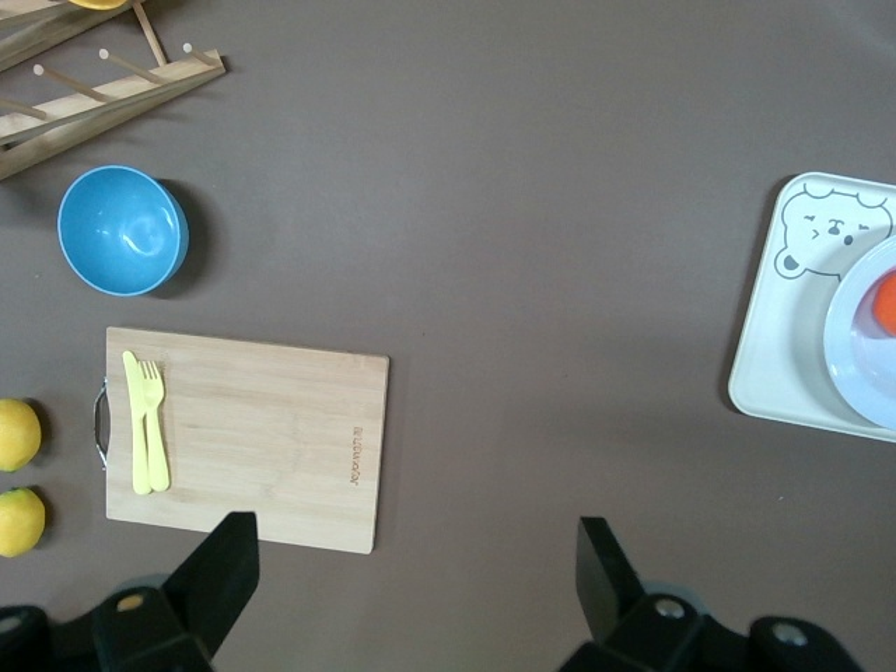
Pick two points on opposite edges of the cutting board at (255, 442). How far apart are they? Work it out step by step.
Actual size ~ 34.3 cm
Edge pixels: (102, 425), (381, 456)
Size in pixels = sqrt((381 - 102)**2 + (456 - 425)**2) = 281 px
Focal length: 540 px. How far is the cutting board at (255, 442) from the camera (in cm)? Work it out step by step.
Depth = focal length * actual size / size in pixels = 540 * 34.3 / 281 = 65.9 cm
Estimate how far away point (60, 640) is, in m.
0.101
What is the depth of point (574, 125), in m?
0.578
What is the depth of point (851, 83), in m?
0.558
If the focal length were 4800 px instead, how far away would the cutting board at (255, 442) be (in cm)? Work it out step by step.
Depth = focal length * actual size / size in pixels = 4800 * 34.3 / 281 = 585.9 cm
